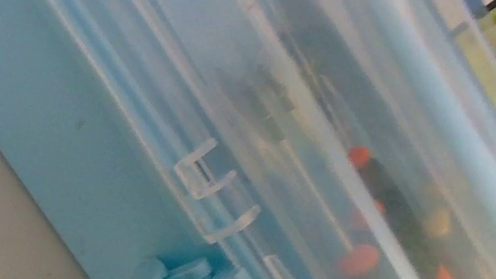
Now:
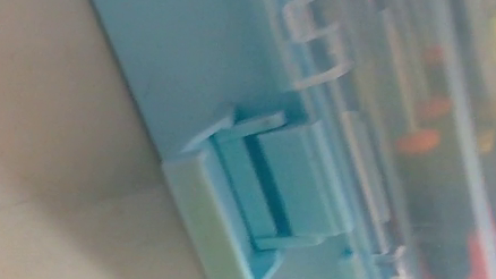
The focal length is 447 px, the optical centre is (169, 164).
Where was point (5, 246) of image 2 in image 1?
out of view
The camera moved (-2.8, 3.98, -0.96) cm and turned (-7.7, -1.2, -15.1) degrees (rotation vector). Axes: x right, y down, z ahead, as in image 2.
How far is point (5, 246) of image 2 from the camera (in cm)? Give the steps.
In image 1: out of view, so can't triangulate
Depth ≈ 12.6 cm
